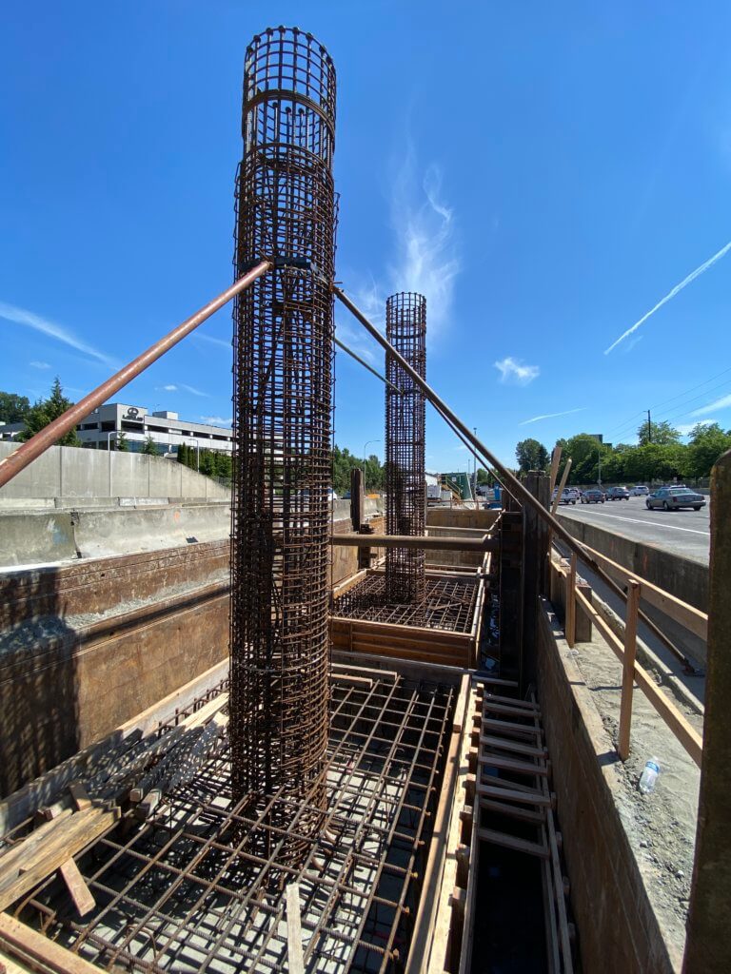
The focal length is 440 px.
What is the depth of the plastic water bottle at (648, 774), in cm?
268.8
